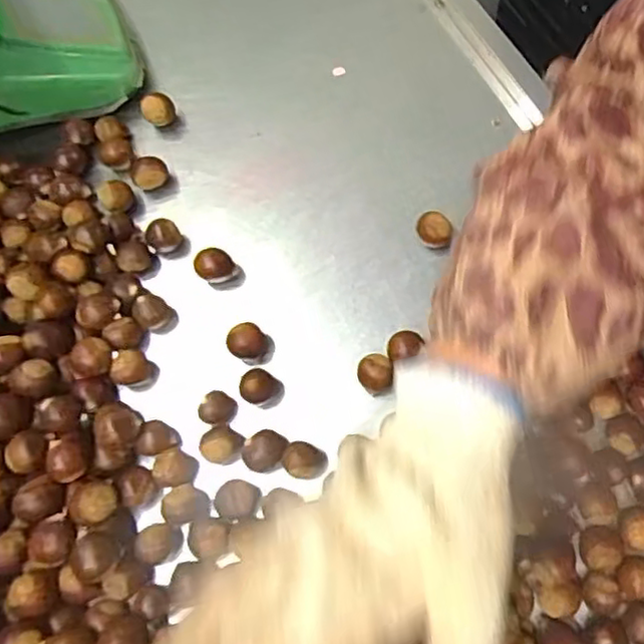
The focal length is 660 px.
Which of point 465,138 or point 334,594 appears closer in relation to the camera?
point 334,594

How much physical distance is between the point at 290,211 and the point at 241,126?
8.3cm

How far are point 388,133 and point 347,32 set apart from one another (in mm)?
111

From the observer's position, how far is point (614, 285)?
275 mm

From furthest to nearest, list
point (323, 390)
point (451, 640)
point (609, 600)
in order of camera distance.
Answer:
point (323, 390) > point (609, 600) > point (451, 640)

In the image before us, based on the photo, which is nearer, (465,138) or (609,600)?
(609,600)

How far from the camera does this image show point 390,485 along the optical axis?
0.262 metres

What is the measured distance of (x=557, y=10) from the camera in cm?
107.3

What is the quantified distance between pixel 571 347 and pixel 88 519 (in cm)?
27.0

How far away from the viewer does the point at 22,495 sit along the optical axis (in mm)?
398

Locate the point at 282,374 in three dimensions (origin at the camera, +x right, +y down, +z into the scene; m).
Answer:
(-0.022, 0.032, 0.451)

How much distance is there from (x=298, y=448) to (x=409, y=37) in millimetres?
331

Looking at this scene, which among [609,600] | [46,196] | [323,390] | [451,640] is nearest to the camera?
[451,640]

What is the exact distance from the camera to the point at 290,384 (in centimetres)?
44.7

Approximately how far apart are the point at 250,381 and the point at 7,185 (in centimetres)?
23.2

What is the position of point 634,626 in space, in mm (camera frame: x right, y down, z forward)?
(166, 159, 350)

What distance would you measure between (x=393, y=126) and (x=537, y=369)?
274 millimetres

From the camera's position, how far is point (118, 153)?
49.0 centimetres

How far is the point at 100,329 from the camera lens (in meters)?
0.437

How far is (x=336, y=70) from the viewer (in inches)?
20.11

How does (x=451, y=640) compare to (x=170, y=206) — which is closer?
(x=451, y=640)

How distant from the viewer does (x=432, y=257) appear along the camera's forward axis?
0.450 m

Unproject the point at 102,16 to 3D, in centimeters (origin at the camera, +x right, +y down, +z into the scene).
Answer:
(-16.2, -23.2, 50.5)
